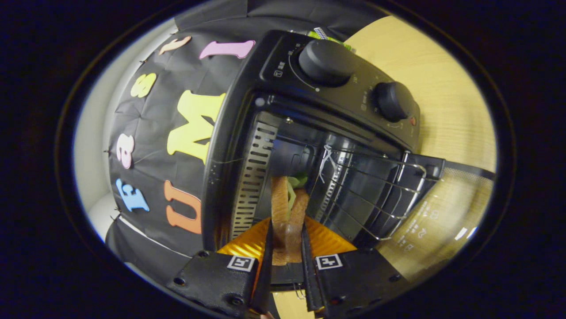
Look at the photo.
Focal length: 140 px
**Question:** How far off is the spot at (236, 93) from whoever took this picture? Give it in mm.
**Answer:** 64 mm.

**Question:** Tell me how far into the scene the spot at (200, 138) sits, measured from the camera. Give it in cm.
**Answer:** 55.7 cm.

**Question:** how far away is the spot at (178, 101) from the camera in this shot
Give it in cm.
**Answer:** 53.7 cm.

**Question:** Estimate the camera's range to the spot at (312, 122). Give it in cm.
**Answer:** 8.6 cm.

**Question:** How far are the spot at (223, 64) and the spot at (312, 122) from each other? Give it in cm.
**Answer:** 72.1 cm.

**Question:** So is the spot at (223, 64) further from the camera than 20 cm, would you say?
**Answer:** Yes.

